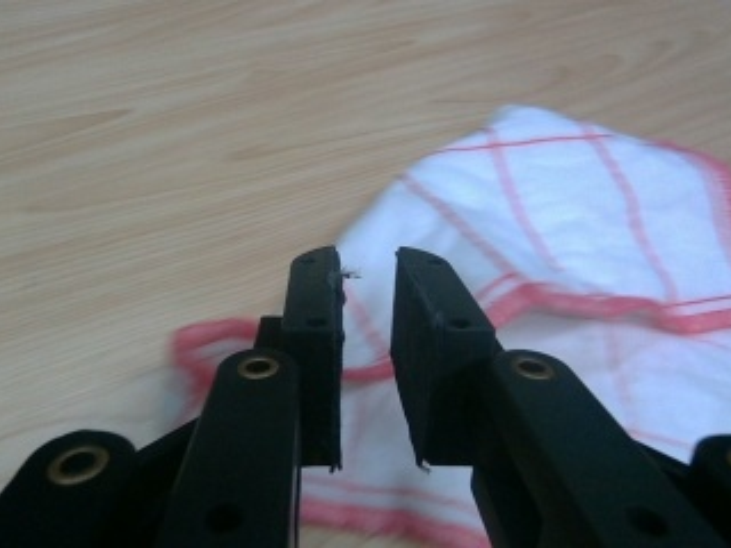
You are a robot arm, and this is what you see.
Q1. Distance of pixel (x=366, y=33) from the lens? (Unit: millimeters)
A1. 312 millimetres

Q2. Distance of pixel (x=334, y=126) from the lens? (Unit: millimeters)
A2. 255 millimetres

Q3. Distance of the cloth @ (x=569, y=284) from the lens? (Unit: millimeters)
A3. 194 millimetres

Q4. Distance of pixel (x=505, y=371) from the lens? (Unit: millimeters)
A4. 73 millimetres

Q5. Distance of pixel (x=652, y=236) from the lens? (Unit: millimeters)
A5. 213 millimetres

